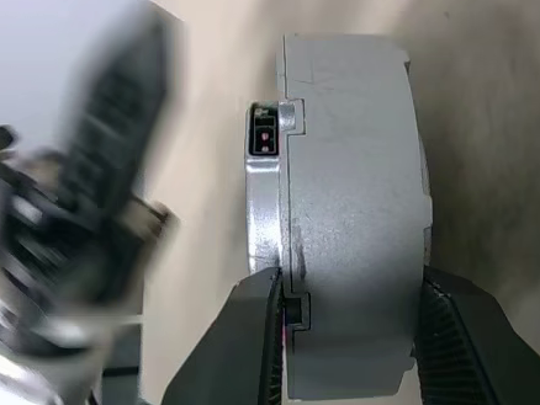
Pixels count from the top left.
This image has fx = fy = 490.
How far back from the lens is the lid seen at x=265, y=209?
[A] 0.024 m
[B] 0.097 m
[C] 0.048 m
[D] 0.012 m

B

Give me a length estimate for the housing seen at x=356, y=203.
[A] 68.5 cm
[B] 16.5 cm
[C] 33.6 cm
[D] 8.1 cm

D

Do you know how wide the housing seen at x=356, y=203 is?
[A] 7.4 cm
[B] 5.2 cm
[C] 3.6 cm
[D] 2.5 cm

C

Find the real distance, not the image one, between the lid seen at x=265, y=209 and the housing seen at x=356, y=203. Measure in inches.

0.7 in

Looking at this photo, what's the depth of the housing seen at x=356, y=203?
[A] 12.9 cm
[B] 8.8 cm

B

